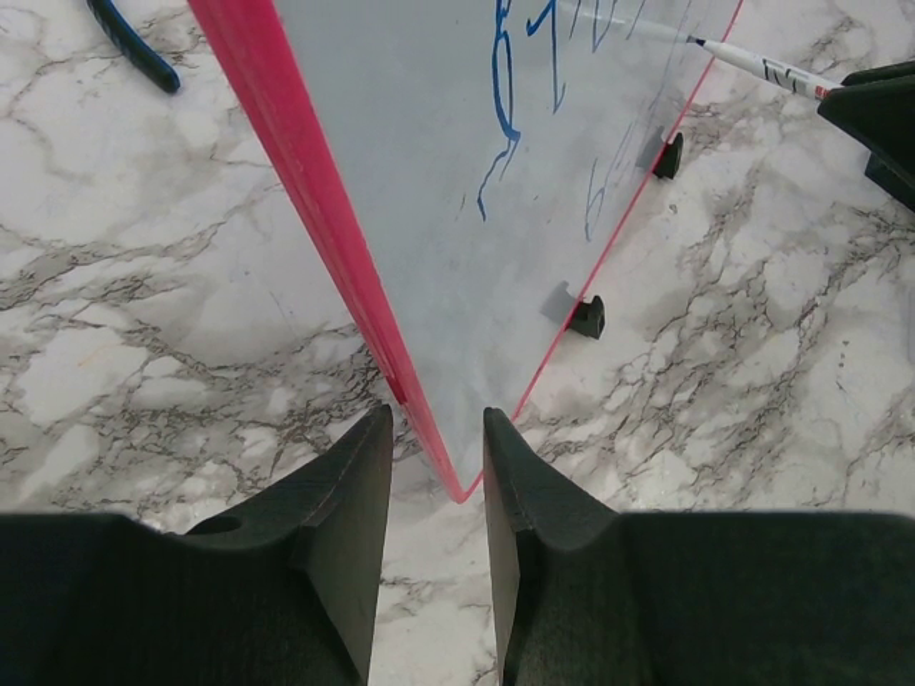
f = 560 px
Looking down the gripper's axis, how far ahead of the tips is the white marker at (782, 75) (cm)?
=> 20.5 cm.
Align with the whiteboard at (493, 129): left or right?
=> Right.
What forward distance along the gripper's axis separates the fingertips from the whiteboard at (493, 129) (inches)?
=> 1.1 in.
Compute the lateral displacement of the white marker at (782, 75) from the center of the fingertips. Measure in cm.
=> 16.9 cm to the right.
